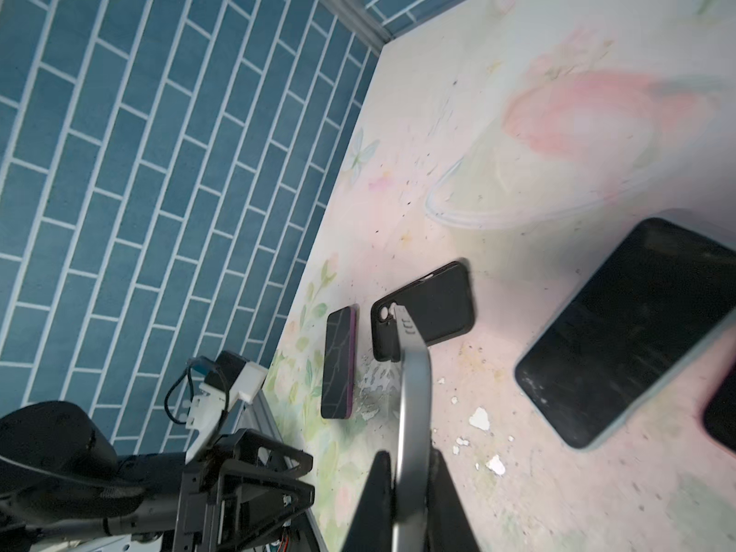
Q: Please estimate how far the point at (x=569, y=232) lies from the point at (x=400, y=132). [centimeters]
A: 33.1 centimeters.
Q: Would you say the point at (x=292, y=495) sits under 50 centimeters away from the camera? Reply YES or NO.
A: YES.
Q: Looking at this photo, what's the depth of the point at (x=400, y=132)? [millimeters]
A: 497 millimeters.
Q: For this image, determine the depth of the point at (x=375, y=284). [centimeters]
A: 44.5 centimeters.
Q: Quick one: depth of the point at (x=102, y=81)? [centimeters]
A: 51.1 centimeters.
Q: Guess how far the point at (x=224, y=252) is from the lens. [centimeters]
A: 64.1 centimeters.
